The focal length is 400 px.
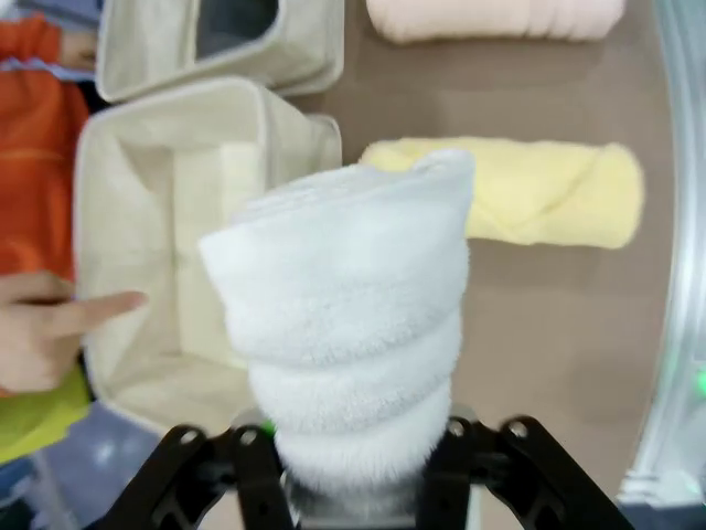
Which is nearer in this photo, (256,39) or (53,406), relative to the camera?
(256,39)

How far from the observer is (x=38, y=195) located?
18.00 inches

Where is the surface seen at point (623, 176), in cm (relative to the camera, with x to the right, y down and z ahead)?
(19.3, -6.8, 23.2)

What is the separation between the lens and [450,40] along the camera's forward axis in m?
0.320

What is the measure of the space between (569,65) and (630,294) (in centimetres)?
21.3

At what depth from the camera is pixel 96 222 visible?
0.337 m

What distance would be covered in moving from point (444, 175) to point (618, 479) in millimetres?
422

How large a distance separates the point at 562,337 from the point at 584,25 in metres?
0.272

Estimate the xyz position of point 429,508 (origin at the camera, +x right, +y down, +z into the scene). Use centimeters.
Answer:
(1.8, 5.6, 8.2)

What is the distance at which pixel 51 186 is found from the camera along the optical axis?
0.474m

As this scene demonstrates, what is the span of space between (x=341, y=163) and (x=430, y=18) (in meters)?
0.158

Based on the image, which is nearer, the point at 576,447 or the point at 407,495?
the point at 407,495

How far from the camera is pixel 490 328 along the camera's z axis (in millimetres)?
346

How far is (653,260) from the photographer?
0.286m

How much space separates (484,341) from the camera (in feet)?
1.145

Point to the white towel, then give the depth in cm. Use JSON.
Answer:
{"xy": [349, 298], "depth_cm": 8.9}

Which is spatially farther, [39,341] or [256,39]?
[256,39]

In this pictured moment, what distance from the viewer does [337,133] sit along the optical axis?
0.359 meters
